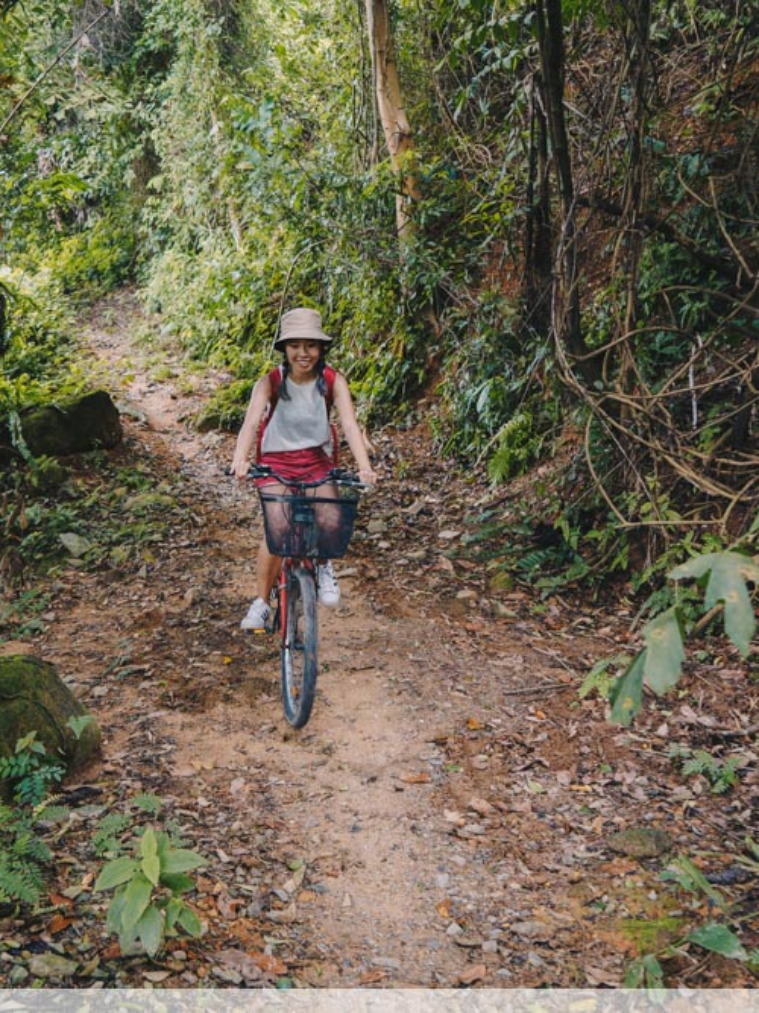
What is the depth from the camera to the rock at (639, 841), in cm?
370.3
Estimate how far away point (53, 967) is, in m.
3.06
